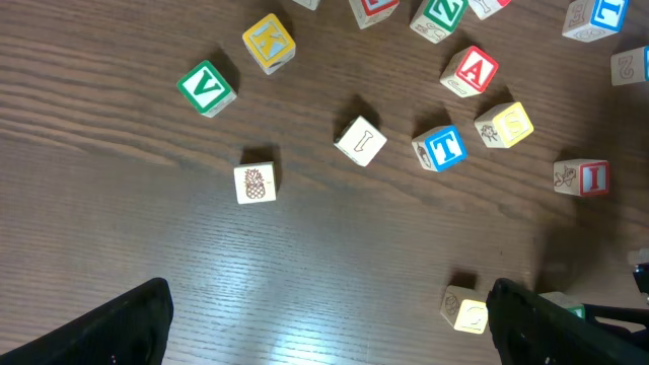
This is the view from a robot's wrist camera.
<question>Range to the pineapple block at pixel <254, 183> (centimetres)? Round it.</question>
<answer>Approximately 26 centimetres</answer>
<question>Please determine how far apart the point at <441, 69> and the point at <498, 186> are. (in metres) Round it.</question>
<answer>Approximately 0.12 metres</answer>
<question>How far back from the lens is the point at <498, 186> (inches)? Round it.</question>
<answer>Approximately 13 inches</answer>
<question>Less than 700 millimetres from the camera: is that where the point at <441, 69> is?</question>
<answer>Yes</answer>
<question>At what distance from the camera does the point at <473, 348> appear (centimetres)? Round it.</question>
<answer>Approximately 34 centimetres</answer>
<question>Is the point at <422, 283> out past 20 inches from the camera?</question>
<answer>No</answer>
